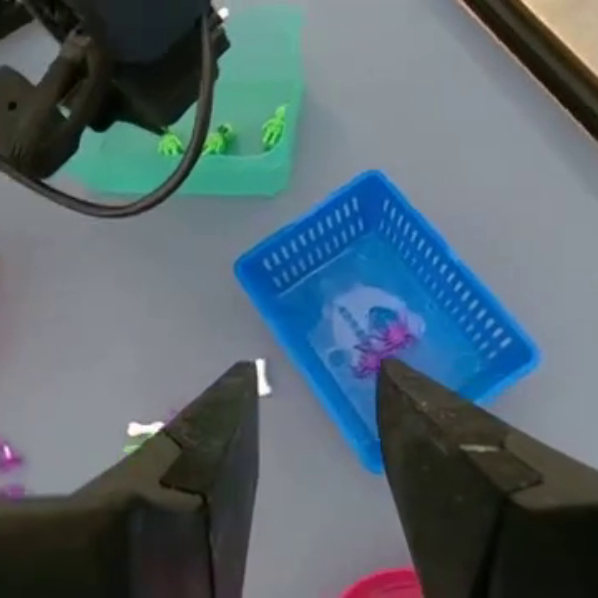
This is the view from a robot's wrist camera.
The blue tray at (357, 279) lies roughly 0.276 m from the fingertips.
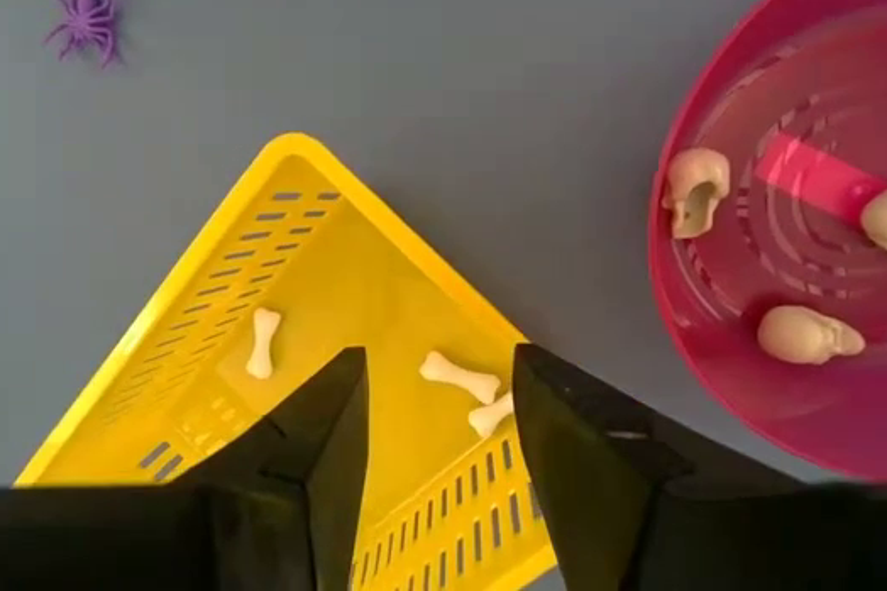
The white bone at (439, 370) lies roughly 0.069 m from the fingertips.
